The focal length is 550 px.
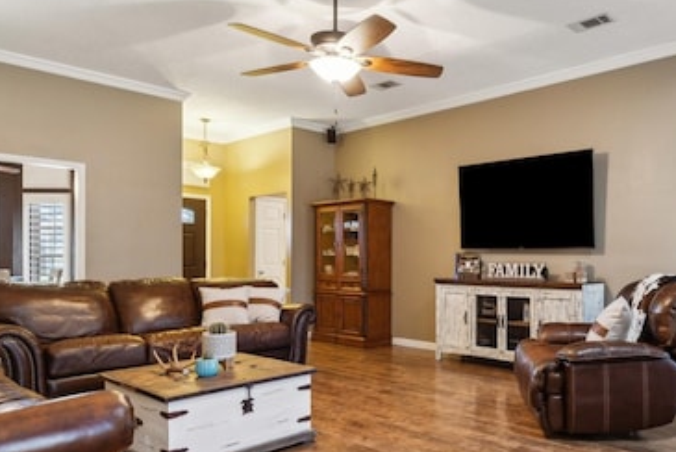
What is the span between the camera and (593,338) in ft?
11.3

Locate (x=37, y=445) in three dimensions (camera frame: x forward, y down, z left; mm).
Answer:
(1861, 677, 898)

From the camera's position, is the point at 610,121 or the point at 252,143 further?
the point at 252,143

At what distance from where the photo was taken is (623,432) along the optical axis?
3.11 meters

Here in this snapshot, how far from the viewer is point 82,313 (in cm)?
464

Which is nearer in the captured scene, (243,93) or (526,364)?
(526,364)

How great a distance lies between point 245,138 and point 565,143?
16.1 ft

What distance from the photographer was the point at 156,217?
21.1 feet

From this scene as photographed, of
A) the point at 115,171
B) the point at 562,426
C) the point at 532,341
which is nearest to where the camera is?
the point at 562,426

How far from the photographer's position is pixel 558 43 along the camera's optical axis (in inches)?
174

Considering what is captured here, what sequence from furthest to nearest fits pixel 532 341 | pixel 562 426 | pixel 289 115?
pixel 289 115 → pixel 532 341 → pixel 562 426

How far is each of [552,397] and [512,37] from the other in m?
2.88

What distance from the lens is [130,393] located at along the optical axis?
3.22 meters

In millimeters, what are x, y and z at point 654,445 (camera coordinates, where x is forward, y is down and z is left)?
(2937, 1301, -1869)

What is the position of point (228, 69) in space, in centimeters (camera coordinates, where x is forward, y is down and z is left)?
(561, -151, 100)

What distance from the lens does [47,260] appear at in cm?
689

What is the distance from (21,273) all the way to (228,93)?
3147mm

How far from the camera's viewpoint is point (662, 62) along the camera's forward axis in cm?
435

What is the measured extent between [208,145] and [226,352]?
591cm

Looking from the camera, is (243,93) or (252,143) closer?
(243,93)

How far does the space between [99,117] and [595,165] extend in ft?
16.3

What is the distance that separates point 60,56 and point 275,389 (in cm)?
400

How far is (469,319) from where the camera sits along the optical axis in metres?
5.46
